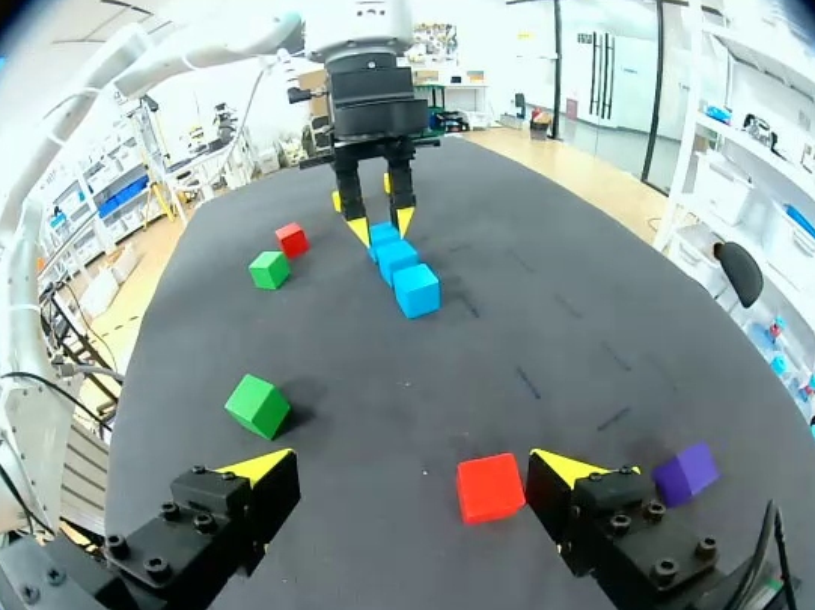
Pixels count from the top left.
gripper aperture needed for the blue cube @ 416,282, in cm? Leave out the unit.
3.5
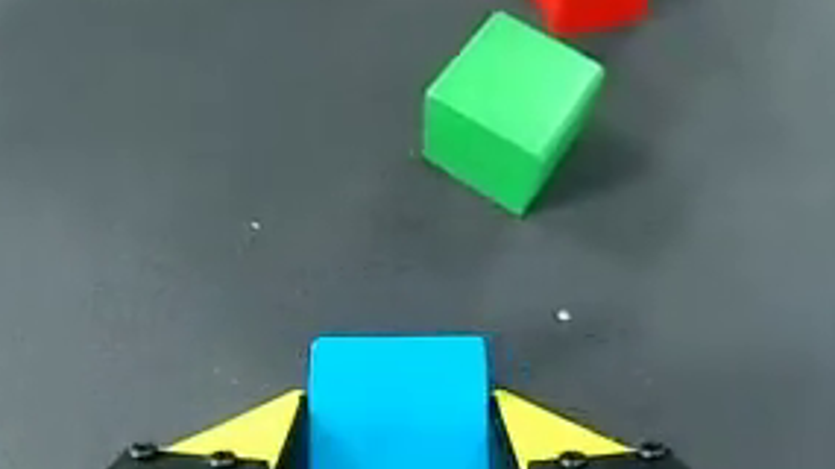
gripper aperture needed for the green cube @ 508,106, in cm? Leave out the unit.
3.1
